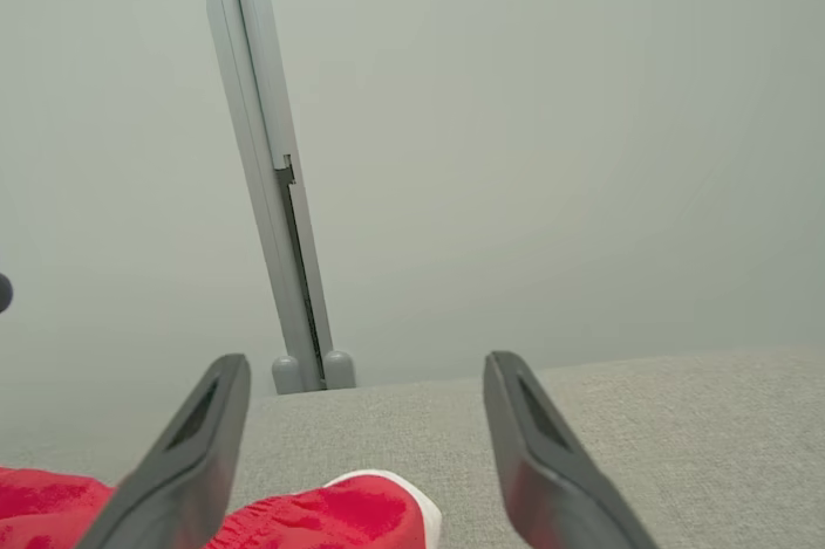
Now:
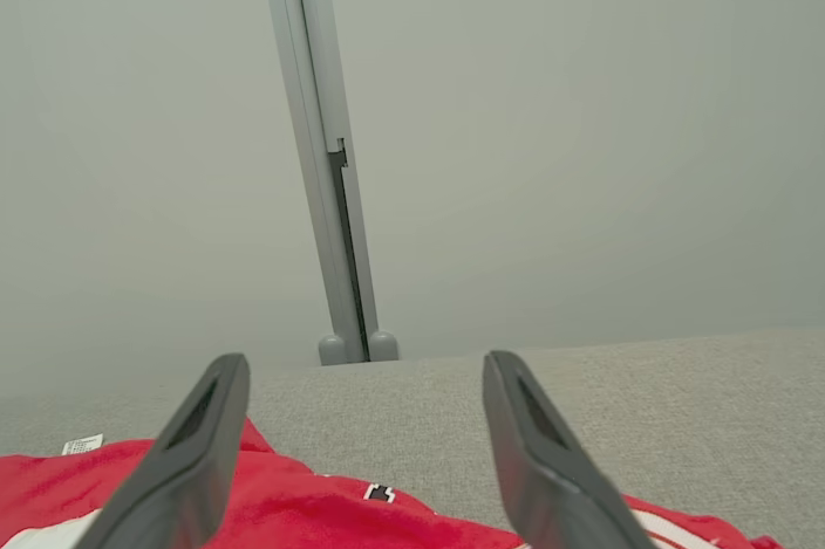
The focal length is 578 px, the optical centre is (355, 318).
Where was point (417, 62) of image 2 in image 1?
[363, 77]
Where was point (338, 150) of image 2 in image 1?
[284, 166]
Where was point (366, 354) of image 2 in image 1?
[321, 373]
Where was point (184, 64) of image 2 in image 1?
[121, 79]
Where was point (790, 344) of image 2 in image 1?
[739, 366]
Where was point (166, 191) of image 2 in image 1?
[107, 211]
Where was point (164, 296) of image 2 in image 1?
[108, 320]
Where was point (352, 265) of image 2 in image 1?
[304, 283]
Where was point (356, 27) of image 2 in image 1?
[300, 41]
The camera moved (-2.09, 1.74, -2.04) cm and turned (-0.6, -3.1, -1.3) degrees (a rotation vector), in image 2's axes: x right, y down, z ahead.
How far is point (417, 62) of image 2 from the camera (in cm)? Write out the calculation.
In image 1: (363, 77)
Lens distortion: small
With the camera's turn undone = (363, 77) rotated by (0.6, 3.1, 1.3) degrees = (400, 70)
Disparity in x = 400 - 417 = -17 px
Pixels from centre = 400 - 355 = 45 px
Depth = (focal length * move right - pixels from centre * move ahead) / disparity = (578 * (-2.09) - 45 * (-2.04)) / (-17) = (-1208.02 - (-91.8)) / (-17) = -1116.22 / (-17) = 65.7 cm
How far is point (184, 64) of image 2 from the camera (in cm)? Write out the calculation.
In image 1: (121, 79)
Lens distortion: small
With the camera's turn undone = (121, 79) rotated by (0.6, 3.1, 1.3) degrees = (161, 72)
Disparity in x = 161 - 184 = -23 px
Pixels from centre = 161 - 355 = -194 px
Depth = (focal length * move right - pixels from centre * move ahead) / disparity = (578 * (-2.09) - (-194) * (-2.04)) / (-23) = (-1208.02 - 395.76) / (-23) = -1603.78 / (-23) = 69.7 cm
